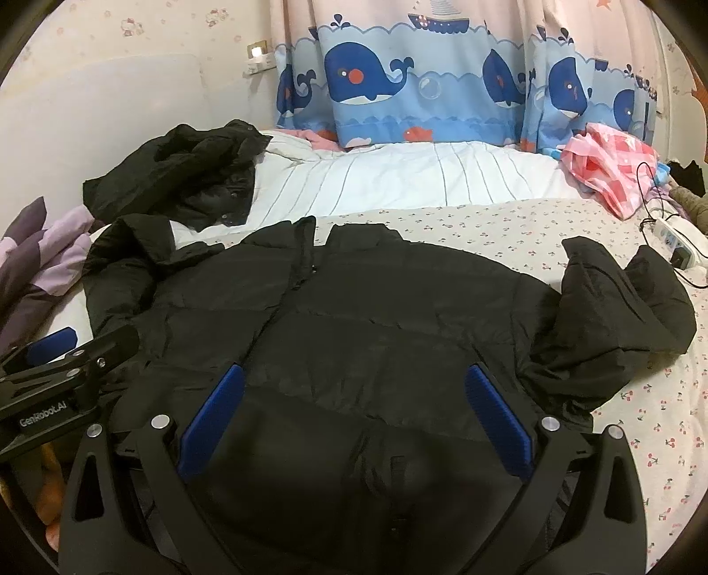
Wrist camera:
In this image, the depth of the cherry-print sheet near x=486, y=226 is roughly 42.4 cm.
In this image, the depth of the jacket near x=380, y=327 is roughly 24.1 cm.
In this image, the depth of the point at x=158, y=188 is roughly 46.2 cm.
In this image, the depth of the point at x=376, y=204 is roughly 54.2 cm.
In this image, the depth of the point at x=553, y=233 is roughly 35.7 cm.
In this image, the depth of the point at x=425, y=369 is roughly 19.9 cm.
